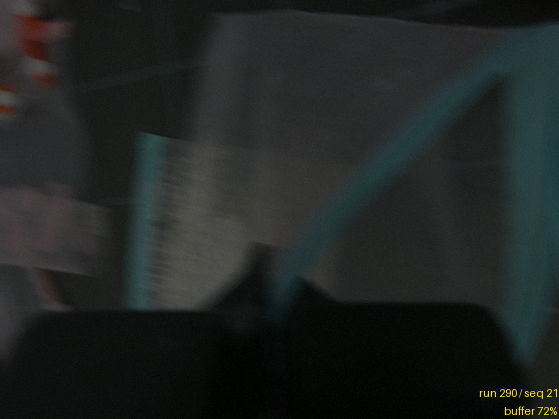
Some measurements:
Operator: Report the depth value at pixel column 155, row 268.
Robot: 12.6in
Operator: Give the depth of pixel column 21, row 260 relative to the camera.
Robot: 13.2in
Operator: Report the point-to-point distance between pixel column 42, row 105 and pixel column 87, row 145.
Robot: 2.3in
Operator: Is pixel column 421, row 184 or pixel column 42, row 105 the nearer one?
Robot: pixel column 421, row 184
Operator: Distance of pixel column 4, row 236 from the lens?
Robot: 13.5in
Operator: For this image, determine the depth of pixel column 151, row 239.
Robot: 12.4in
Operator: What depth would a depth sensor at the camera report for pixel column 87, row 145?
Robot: 12.7in
